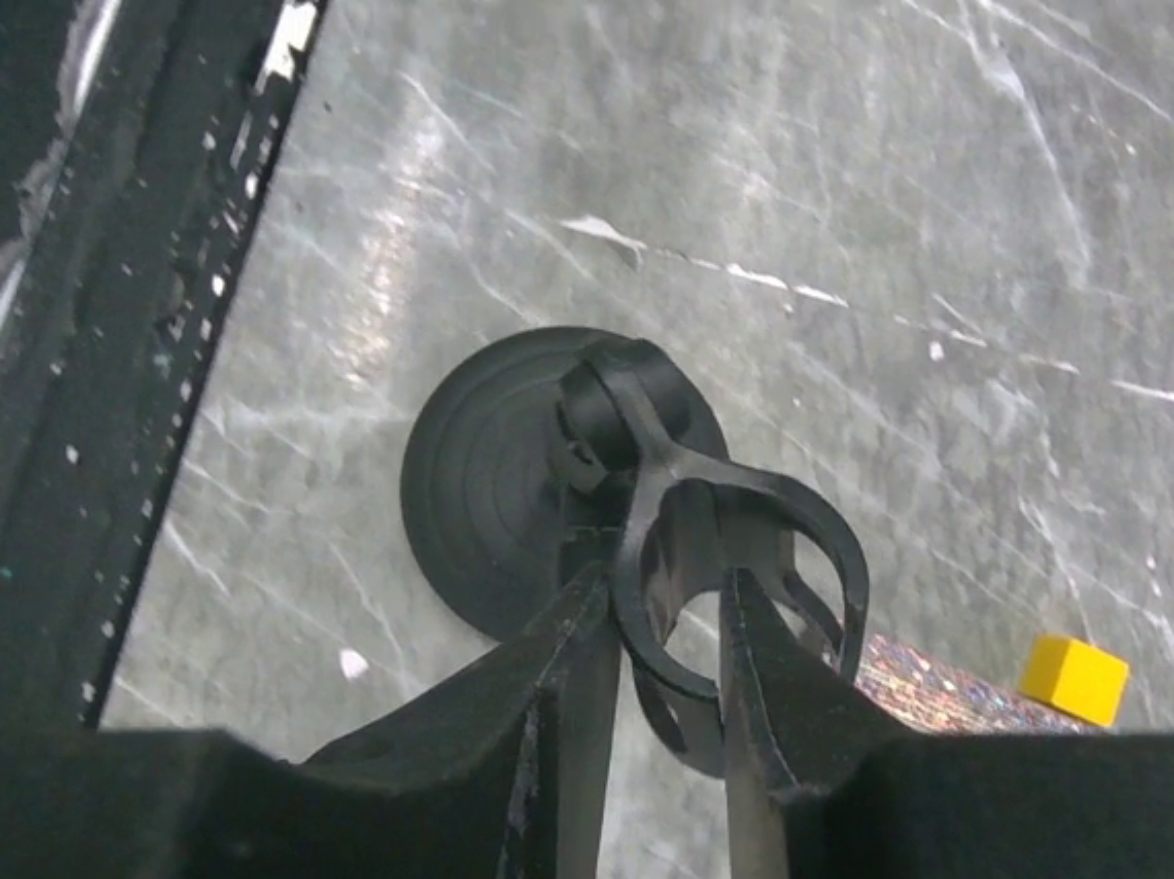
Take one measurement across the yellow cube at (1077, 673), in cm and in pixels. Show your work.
Physical span ≈ 2.6 cm
Edge pixels: (1063, 712), (1088, 644)
Span in pixels = √((1088 - 1063)² + (712 - 644)²) = 72 px
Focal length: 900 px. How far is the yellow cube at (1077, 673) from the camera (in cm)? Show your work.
Depth = focal length × physical span / span in pixels = 900 × 2.6 / 72 = 32.5 cm
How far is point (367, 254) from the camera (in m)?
0.321
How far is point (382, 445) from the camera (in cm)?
31.5
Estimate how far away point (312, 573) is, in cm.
30.7
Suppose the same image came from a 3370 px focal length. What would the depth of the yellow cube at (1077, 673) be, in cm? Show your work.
Depth = focal length × physical span / span in pixels = 3370 × 2.6 / 72 = 121.7 cm
